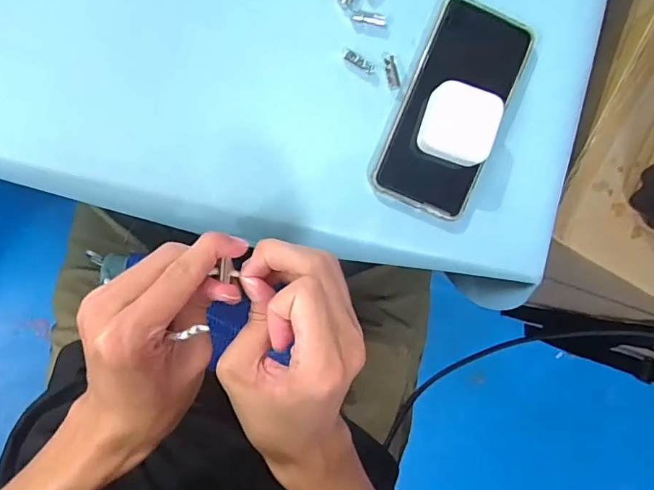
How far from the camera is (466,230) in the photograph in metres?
0.41

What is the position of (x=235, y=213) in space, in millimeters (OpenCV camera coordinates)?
(-73, -25, 394)

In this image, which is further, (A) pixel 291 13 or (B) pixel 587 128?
(B) pixel 587 128

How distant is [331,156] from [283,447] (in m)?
0.22

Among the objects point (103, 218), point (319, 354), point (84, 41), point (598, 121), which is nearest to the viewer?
point (319, 354)

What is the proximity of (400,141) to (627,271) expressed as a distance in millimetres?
261

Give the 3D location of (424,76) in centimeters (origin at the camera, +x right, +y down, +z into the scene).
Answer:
(7.5, -13.1, 39.7)

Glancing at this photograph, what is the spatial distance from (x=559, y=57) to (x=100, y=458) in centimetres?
44.8

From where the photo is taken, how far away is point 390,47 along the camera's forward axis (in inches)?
15.96

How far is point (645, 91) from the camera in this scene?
47.6cm

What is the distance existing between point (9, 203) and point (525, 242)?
109.8cm

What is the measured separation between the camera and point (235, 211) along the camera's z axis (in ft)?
1.29

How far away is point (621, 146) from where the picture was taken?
0.47 metres

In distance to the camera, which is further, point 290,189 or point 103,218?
point 103,218

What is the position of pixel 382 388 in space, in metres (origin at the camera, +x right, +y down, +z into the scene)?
(0.055, 0.142, 0.492)

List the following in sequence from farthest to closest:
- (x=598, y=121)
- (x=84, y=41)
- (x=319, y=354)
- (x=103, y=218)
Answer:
(x=103, y=218), (x=598, y=121), (x=84, y=41), (x=319, y=354)

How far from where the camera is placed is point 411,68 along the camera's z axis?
409 mm

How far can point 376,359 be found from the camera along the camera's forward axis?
0.49 meters

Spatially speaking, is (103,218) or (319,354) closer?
(319,354)

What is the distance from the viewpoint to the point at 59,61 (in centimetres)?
38.2

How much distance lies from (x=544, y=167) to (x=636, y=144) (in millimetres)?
120

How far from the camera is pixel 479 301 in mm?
548

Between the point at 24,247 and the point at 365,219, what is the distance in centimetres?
99.5
